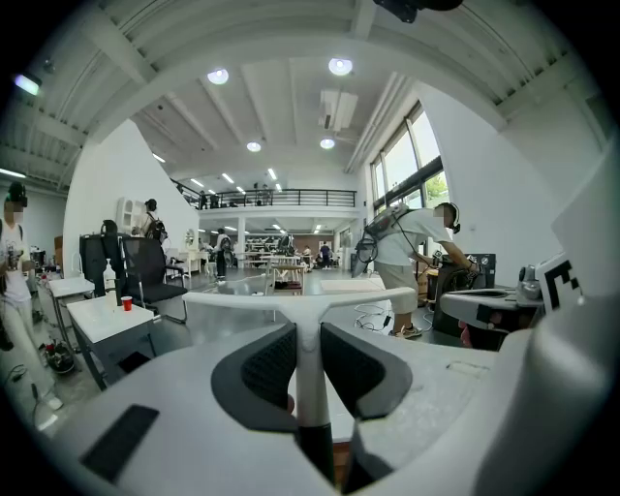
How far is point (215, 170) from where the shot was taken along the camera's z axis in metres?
5.508

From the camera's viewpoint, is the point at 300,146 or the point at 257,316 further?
the point at 300,146

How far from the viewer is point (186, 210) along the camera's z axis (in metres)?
3.807

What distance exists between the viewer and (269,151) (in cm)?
560.1

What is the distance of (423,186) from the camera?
257.0 centimetres

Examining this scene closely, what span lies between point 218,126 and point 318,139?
397.4 cm

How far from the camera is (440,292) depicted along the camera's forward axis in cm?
122.1

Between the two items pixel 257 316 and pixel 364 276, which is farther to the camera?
pixel 364 276

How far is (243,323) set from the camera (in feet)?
5.077

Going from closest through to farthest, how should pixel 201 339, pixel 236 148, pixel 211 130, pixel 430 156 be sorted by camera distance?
pixel 201 339, pixel 430 156, pixel 211 130, pixel 236 148

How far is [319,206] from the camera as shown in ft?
18.913

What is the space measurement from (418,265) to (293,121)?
19.939 feet

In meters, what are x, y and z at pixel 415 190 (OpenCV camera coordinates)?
(2.494, -1.394, 2.876)

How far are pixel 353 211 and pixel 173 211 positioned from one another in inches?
243.91

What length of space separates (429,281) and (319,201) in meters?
5.033

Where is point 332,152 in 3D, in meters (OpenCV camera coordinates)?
(1.041, -4.231, 5.677)

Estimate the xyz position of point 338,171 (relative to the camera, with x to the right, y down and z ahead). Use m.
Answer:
(1.315, -3.442, 5.991)

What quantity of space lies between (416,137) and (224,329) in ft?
16.766

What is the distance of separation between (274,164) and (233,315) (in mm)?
6177

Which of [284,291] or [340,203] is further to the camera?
[340,203]

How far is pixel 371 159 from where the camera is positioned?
464.0 centimetres

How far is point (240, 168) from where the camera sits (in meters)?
5.689

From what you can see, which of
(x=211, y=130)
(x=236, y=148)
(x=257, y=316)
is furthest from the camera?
(x=236, y=148)
